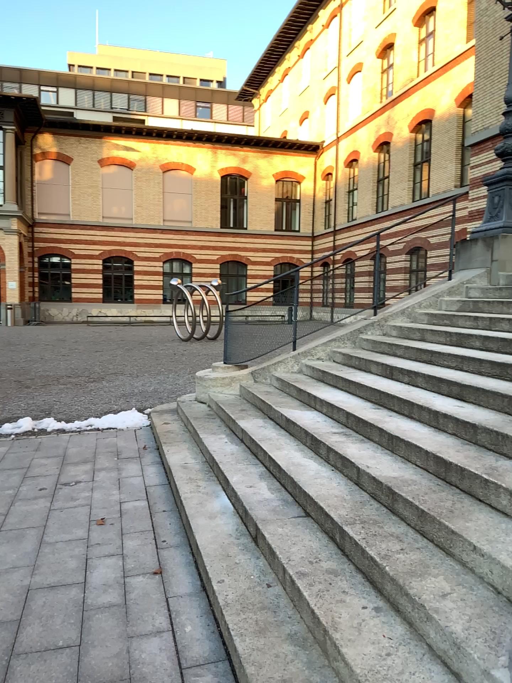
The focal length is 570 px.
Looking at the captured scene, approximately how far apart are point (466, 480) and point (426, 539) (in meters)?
0.44

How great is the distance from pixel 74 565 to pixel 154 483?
4.47 feet

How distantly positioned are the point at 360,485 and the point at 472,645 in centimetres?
157

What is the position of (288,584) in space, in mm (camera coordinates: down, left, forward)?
(1203, -159, 2723)

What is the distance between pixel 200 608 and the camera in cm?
289

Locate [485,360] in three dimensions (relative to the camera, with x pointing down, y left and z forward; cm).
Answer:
(20, -178, 438)

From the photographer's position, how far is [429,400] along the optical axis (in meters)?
4.01

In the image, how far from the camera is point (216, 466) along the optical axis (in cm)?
462

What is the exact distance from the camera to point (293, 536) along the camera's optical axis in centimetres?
308

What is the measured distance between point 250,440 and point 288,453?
2.67 feet

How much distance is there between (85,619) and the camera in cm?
283

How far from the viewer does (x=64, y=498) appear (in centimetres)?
444

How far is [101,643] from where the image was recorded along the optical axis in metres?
2.64

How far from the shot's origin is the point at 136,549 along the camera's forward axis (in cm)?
357

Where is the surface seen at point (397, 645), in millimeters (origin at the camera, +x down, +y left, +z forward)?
(1175, -537, 2135)

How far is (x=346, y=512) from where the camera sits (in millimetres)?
3027

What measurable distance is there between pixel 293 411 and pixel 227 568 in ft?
6.79
